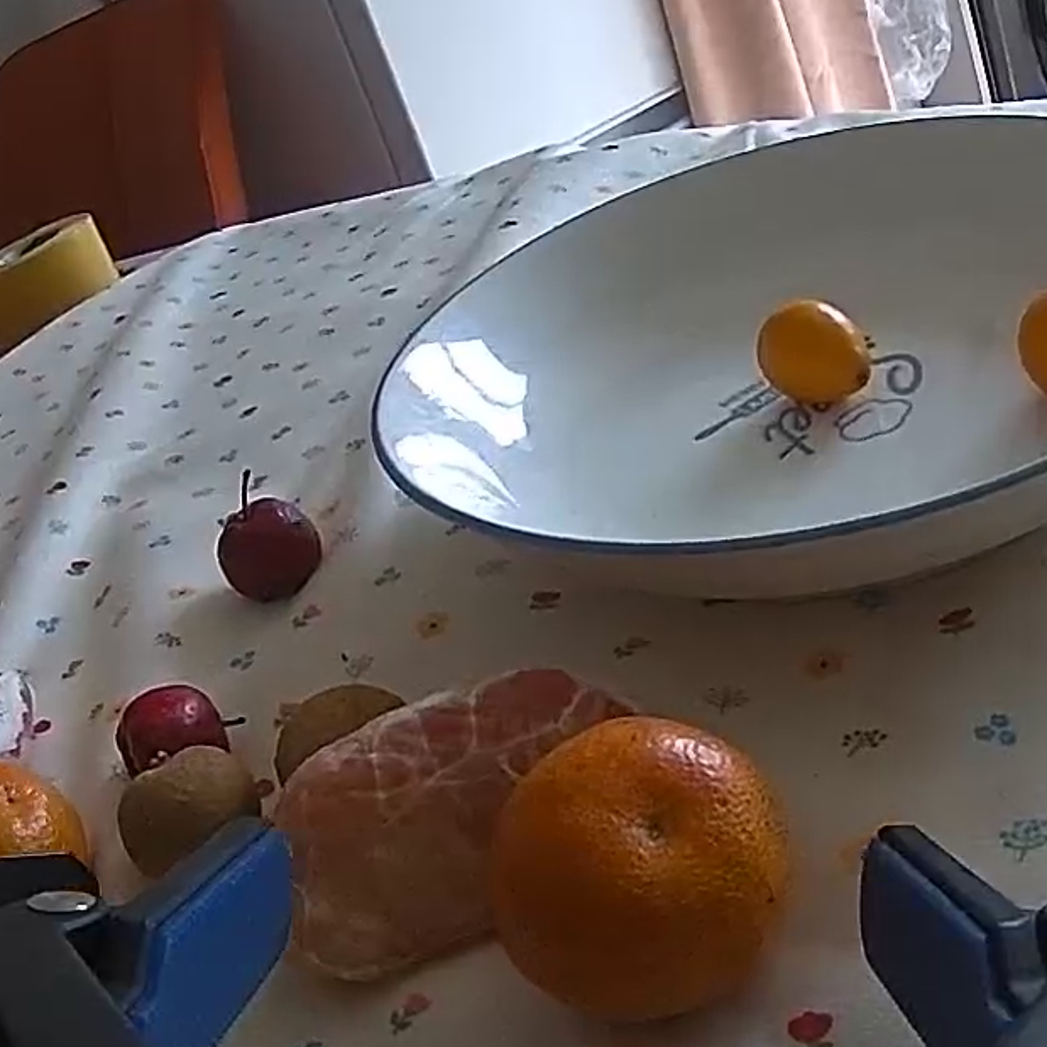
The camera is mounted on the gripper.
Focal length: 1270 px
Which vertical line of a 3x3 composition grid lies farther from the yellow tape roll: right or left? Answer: right
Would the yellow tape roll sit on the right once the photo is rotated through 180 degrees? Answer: yes
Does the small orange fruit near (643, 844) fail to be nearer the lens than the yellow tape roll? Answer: no
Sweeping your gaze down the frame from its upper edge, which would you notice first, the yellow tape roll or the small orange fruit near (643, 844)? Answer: the yellow tape roll
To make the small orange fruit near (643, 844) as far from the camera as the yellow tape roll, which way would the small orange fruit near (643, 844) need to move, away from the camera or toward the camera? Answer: away from the camera
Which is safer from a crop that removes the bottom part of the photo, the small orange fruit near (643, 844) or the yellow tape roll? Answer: the yellow tape roll
